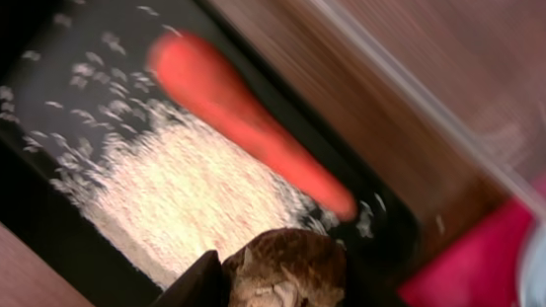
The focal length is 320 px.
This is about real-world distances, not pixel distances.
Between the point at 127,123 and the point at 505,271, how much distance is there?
280 millimetres

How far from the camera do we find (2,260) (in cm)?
26.2

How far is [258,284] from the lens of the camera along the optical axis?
80 millimetres

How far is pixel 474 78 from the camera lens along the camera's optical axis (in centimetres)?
19.2

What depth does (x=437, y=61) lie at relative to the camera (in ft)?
0.63

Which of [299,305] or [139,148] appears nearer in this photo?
[299,305]

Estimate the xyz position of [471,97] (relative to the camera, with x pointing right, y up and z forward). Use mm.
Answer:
(124, 35, 195)

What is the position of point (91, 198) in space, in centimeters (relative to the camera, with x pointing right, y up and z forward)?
(-13.4, -3.3, 23.9)

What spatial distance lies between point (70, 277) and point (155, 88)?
0.552 feet

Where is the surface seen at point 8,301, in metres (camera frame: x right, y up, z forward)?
(-0.219, -0.123, 0.271)

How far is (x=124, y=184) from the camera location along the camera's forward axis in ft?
0.77

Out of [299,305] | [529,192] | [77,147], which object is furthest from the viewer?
[77,147]

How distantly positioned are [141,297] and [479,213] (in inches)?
10.07

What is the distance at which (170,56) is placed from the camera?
0.18m

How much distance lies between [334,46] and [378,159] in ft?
0.26

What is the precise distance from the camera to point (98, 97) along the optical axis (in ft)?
0.73

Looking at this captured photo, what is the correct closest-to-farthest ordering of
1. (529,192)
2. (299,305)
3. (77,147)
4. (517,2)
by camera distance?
1. (299,305)
2. (517,2)
3. (529,192)
4. (77,147)

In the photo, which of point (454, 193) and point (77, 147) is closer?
point (454, 193)

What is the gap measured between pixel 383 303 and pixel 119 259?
0.777 ft

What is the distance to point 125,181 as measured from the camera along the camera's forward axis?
233 millimetres

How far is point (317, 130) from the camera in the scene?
0.21 m

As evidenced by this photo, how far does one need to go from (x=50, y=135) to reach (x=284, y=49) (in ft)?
0.58

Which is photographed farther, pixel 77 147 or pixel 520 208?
pixel 77 147
